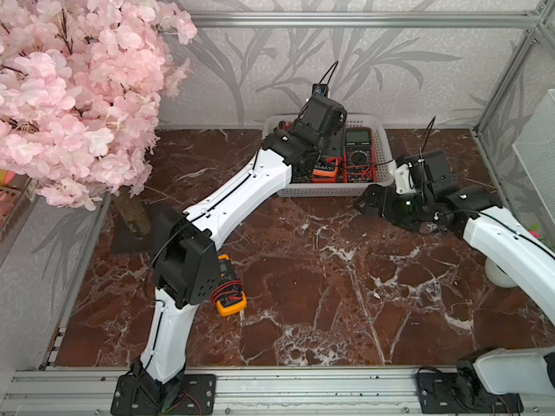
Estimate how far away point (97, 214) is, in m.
1.08
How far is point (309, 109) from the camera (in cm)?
65.5
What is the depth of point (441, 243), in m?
0.97
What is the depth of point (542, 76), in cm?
99.4
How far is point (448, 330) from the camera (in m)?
0.84
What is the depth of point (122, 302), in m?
0.88
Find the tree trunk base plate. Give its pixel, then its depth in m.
(136, 212), 0.906 m
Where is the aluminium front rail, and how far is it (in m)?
(320, 392), 0.767 m
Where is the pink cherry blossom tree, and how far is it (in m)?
(61, 79), 0.466 m
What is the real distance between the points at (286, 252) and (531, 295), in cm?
57.0
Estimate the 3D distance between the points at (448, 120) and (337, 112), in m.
0.76
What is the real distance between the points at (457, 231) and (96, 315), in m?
0.80
